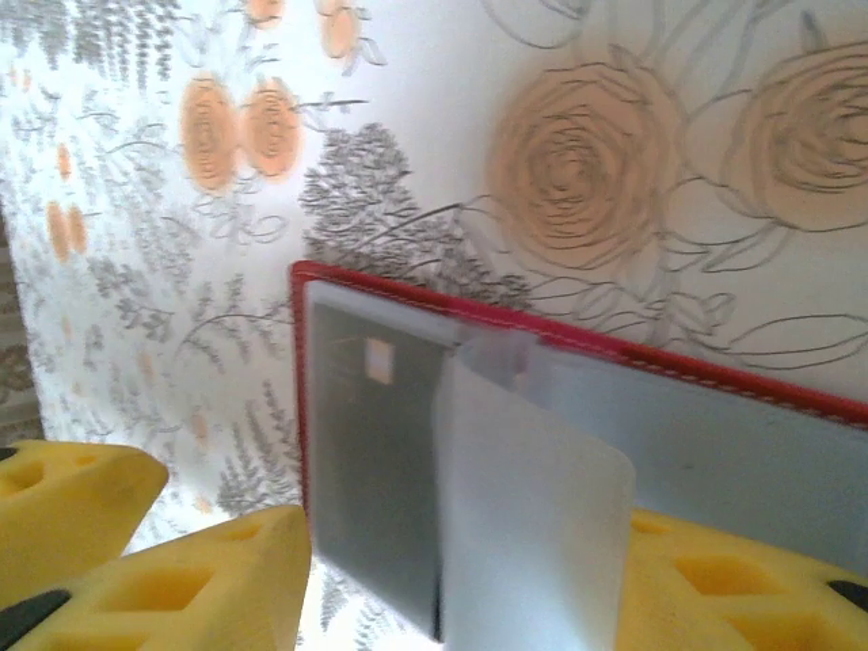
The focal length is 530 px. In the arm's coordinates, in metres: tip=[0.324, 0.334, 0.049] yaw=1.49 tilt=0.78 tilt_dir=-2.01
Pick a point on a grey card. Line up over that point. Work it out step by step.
Grey card: pixel (375, 476)
Where the gripper would land: (516, 481)
Error right in the picture ~ -0.050 m
Error up in the picture ~ -0.016 m
Picture right, in the arm's axes = (cos(yaw), sin(yaw)) = (cos(1.49), sin(1.49)) = (0.081, 0.997)
Picture up, in the arm's axes = (-sin(yaw), cos(yaw)) = (-0.997, 0.081)
Move = error right * picture right + error up * picture up = -0.050 * (0.081, 0.997) + (-0.016) * (-0.997, 0.081) = (0.012, -0.051) m
New position = tip + move = (0.324, 0.334) + (0.012, -0.051) = (0.336, 0.283) m
Length of the move = sqrt(0.012**2 + (-0.051)**2) = 0.052 m
Lined up to begin with (within 0.02 m)? 0.052 >= 0.02, so no
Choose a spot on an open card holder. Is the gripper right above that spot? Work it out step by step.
Open card holder: pixel (543, 332)
Where the gripper would land: (516, 481)
Error right in the picture ~ -0.001 m
Error up in the picture ~ 0.030 m
Picture right, in the arm's axes = (cos(yaw), sin(yaw)) = (cos(1.49), sin(1.49)) = (0.081, 0.997)
Picture up, in the arm's axes = (-sin(yaw), cos(yaw)) = (-0.997, 0.081)
Move = error right * picture right + error up * picture up = -0.001 * (0.081, 0.997) + 0.030 * (-0.997, 0.081) = (-0.030, 0.001) m
New position = tip + move = (0.324, 0.334) + (-0.030, 0.001) = (0.294, 0.335) m
Length of the move = sqrt((-0.030)**2 + 0.001**2) = 0.030 m
Lined up (within 0.02 m)? 0.030 >= 0.02, so no
